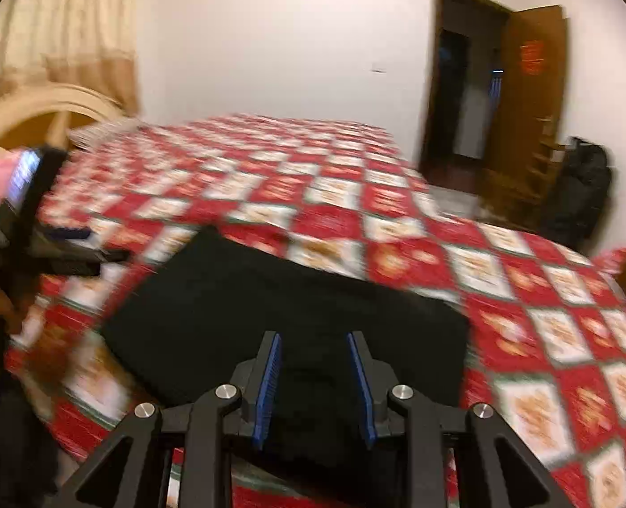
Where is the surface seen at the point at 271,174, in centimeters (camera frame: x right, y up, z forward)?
(-8.8, 17.3, 56.9)

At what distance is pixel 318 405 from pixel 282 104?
242.6cm

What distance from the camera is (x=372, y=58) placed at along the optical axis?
1870mm

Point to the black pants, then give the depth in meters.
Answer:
[272, 309], 0.201 meters

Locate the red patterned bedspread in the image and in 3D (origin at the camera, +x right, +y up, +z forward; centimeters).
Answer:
(531, 274), at (30.7, -2.4, 29.3)

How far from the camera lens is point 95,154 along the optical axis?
964 mm

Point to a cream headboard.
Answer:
(40,109)

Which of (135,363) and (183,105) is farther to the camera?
(183,105)

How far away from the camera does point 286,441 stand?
0.120 m

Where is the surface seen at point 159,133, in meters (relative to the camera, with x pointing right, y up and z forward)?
(-0.835, 0.677, 1.228)

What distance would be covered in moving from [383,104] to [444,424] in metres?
2.532

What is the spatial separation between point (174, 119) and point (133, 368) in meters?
2.638

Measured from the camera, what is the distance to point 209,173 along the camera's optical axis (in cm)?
58.1

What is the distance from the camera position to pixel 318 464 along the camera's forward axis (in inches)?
4.24

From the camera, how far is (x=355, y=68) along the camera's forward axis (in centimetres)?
193.5

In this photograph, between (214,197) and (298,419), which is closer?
(298,419)

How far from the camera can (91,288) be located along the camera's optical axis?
0.255 m

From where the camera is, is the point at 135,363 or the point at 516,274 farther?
the point at 516,274

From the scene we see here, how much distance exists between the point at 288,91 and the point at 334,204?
2090 mm

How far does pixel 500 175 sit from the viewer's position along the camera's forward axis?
160.4cm
